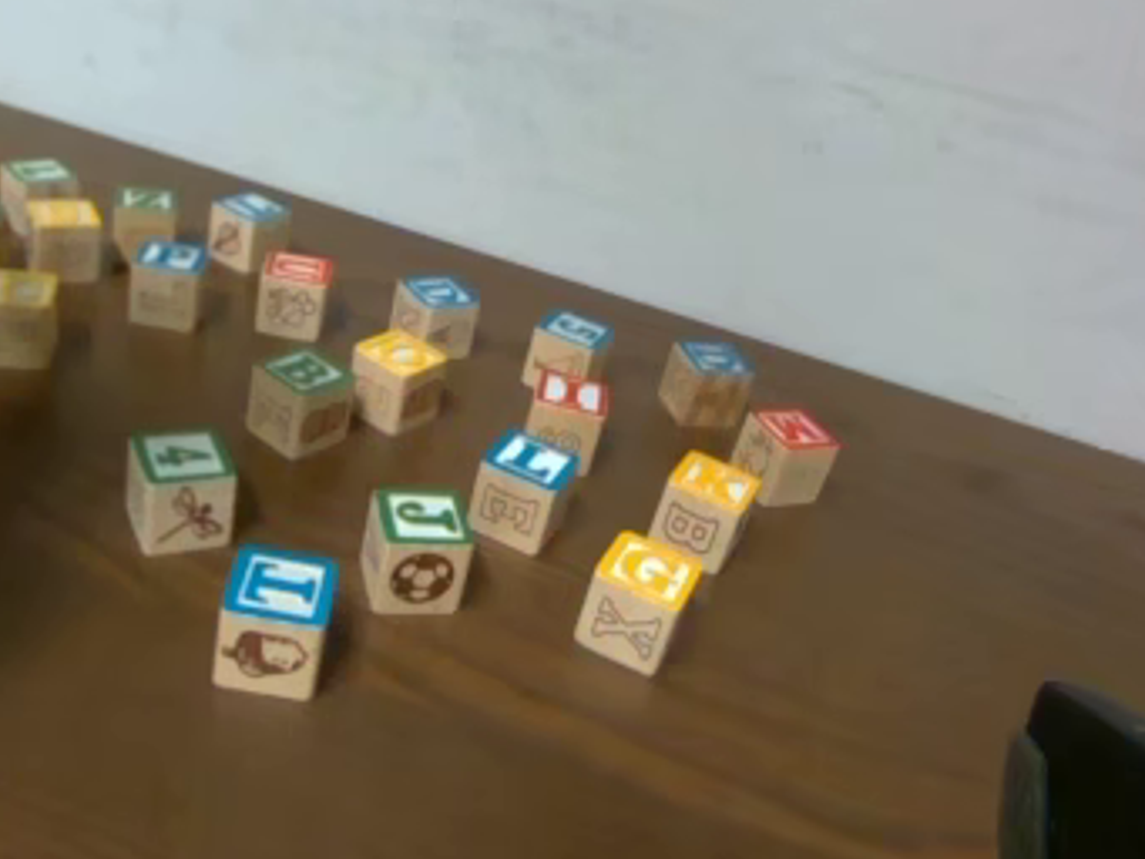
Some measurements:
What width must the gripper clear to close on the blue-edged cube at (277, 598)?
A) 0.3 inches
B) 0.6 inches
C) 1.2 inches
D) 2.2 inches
C
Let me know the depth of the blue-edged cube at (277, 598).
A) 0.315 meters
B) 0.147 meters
A
